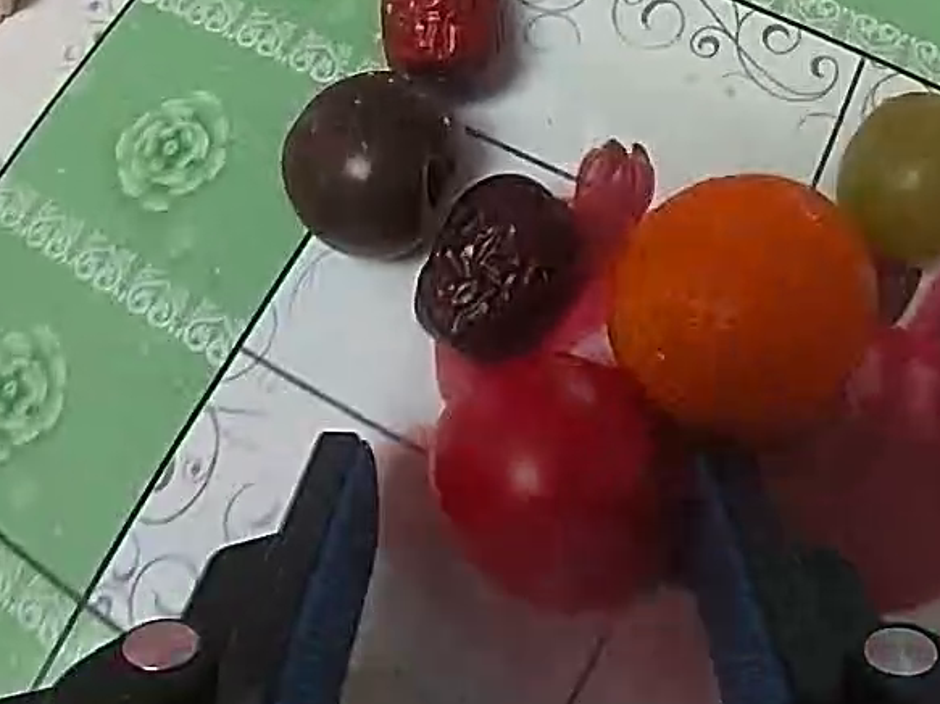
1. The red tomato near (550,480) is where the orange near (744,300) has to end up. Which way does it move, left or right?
left
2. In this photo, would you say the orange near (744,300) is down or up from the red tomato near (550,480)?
up
